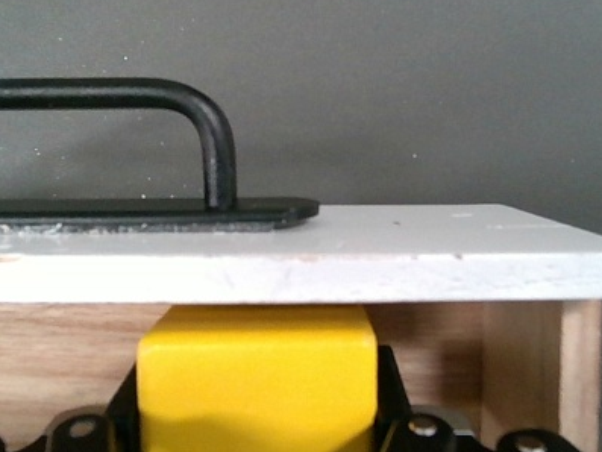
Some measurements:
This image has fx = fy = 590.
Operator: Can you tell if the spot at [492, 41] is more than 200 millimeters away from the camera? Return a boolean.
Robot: true
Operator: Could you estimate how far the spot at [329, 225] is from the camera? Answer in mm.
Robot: 143 millimeters
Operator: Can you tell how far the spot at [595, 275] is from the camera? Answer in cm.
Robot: 11.0 centimeters
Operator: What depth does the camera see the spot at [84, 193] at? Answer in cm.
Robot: 28.9 centimeters
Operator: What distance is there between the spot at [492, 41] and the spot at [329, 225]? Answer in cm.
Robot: 19.1 centimeters
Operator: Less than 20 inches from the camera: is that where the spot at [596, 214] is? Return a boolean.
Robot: true
